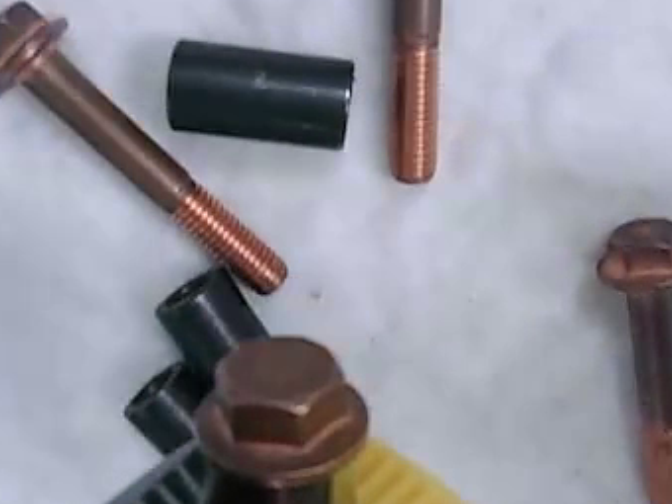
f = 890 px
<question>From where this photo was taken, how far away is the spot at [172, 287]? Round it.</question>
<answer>Roughly 20 centimetres from the viewpoint.</answer>
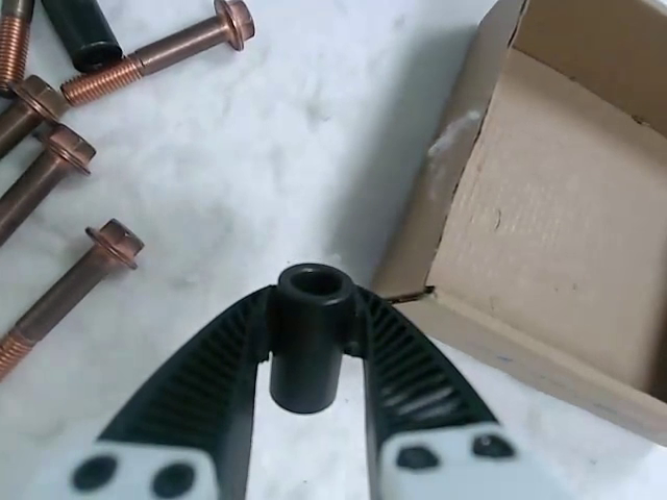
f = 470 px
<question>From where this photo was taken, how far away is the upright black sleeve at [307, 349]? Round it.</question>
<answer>Roughly 12 centimetres from the viewpoint.</answer>
